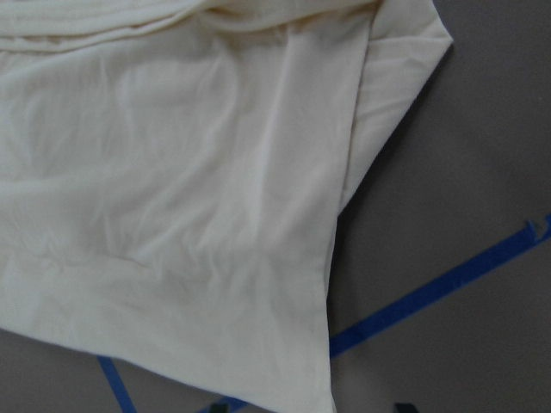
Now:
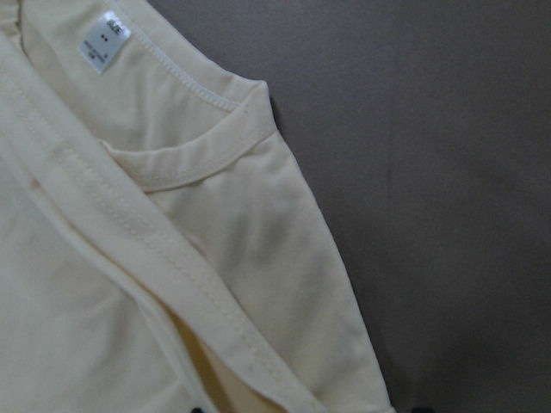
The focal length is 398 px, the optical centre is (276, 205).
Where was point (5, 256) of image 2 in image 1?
[2, 139]
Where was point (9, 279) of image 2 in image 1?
[3, 152]
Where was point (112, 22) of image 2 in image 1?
out of view
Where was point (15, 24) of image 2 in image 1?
out of view
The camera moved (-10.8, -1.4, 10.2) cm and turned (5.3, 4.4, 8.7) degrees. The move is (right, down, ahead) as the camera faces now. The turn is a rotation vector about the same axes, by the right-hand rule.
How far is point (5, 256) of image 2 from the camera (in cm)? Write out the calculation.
Match in image 1: (2, 139)
Lens distortion: small
With the camera's turn undone = (2, 139) rotated by (-5.3, -4.4, -8.7) degrees = (-48, 220)
Disparity in x = -48 - 5 = -53 px
Pixels from centre = -48 - 276 = -324 px
Depth = (focal length · move right - pixels from centre · move ahead) / disparity = (398 · (-10.8) - (-324) · 10.2) / (-53) = (-4298.4 - (-3304.8)) / (-53) = -993.6 / (-53) = 18.7 cm
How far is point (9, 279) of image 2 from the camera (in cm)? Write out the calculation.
Match in image 1: (3, 152)
Lens distortion: small
With the camera's turn undone = (3, 152) rotated by (-5.3, -4.4, -8.7) degrees = (-46, 233)
Disparity in x = -46 - 9 = -55 px
Pixels from centre = -46 - 276 = -322 px
Depth = (focal length · move right - pixels from centre · move ahead) / disparity = (398 · (-10.8) - (-322) · 10.2) / (-55) = (-4298.4 - (-3284.4)) / (-55) = -1014 / (-55) = 18.4 cm
